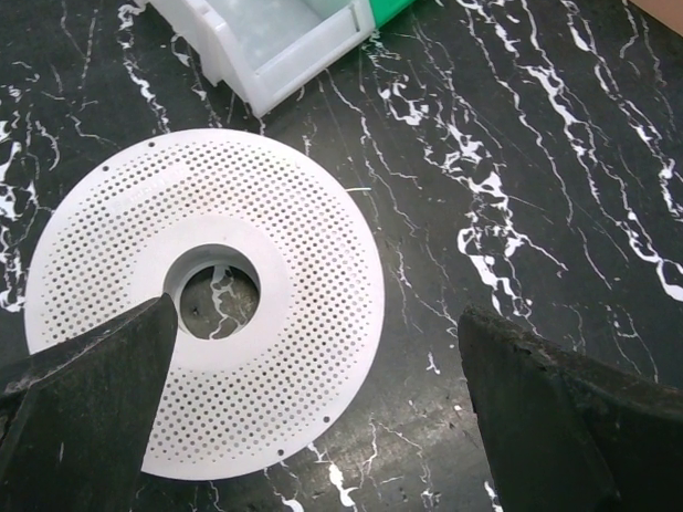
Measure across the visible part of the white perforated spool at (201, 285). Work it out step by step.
Physical size ≈ 19.8 cm
Endpoints: (92, 171), (331, 422)
Apparent size = √((331 - 92)² + (422 - 171)²) = 347 px
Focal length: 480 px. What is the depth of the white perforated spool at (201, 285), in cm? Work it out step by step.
Depth = focal length × physical size / apparent size = 480 × 19.8 / 347 = 27.4 cm
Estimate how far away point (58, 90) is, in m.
0.355
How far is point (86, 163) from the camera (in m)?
0.345
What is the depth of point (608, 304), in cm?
37.1
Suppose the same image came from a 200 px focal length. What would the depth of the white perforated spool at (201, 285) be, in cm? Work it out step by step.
Depth = focal length × physical size / apparent size = 200 × 19.8 / 347 = 11.4 cm
